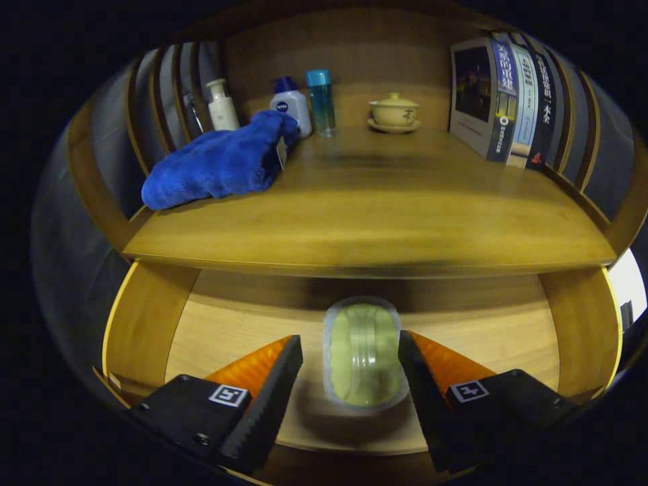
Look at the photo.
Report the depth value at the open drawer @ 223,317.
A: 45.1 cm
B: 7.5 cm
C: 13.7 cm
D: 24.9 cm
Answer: D
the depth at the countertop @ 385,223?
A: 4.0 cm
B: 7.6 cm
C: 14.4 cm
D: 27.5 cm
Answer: C
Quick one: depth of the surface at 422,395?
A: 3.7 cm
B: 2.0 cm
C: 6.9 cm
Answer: C
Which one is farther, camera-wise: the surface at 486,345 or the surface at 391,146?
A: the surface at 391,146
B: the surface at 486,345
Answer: A
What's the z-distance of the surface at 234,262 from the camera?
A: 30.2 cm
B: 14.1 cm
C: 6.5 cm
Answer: B
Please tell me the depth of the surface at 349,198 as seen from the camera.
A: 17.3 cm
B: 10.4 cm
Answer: A
